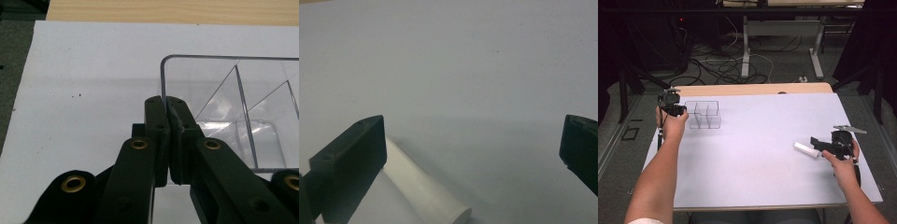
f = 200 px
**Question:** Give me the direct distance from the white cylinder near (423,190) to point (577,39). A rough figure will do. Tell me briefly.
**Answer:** About 203 millimeters.

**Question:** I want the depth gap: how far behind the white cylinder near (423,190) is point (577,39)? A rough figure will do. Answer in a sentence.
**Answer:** My estimate is 68 millimeters.

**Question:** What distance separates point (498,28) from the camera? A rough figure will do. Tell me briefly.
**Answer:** 238 millimeters or so.

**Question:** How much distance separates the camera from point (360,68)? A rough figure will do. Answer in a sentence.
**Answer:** Its depth is about 258 millimeters.

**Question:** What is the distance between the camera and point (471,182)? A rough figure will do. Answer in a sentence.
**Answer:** It's roughly 147 millimeters from the lens.

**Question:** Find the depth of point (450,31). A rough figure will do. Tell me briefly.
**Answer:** About 258 millimeters.

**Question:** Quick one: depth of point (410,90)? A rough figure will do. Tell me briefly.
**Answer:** Looks like 216 millimeters.

